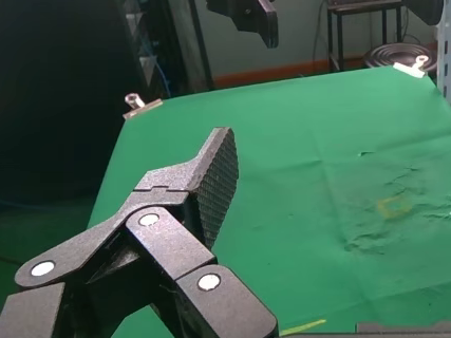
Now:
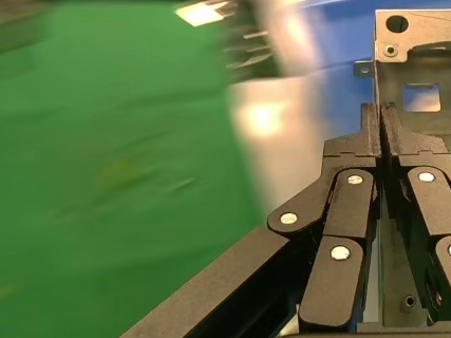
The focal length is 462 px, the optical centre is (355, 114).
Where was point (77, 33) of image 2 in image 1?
[315, 100]
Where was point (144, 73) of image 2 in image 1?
[381, 123]
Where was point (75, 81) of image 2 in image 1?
[326, 137]
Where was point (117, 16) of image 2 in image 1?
[343, 83]
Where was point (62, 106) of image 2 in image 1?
[322, 157]
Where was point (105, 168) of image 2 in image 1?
[375, 204]
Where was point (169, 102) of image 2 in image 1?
[413, 144]
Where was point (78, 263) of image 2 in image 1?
[380, 289]
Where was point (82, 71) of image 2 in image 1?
[329, 128]
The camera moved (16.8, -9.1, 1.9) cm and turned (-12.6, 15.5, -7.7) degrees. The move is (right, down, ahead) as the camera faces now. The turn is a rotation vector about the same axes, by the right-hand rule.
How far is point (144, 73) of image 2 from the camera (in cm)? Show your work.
Match in image 1: (381, 123)
Lens distortion: small
Corrected for the turn = (381, 123) rotated by (12.6, -15.5, 7.7) degrees = (259, 14)
Parallax in x = 259 - 144 = 115 px
Pixels from centre = 259 - 355 = -96 px
Depth = (focal length * move right - pixels from centre * move ahead) / parallax = (462 * 16.8 - (-96) * 1.9) / 115 = (7761.6 - (-182.4)) / 115 = 7944 / 115 = 69.1 cm
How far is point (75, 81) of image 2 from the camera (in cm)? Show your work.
Match in image 1: (326, 137)
Lens distortion: small
Corrected for the turn = (326, 137) rotated by (12.6, -15.5, 7.7) degrees = (198, 19)
Parallax in x = 198 - 75 = 123 px
Pixels from centre = 198 - 355 = -157 px
Depth = (focal length * move right - pixels from centre * move ahead) / parallax = (462 * 16.8 - (-157) * 1.9) / 123 = (7761.6 - (-298.3)) / 123 = 8059.9 / 123 = 65.5 cm
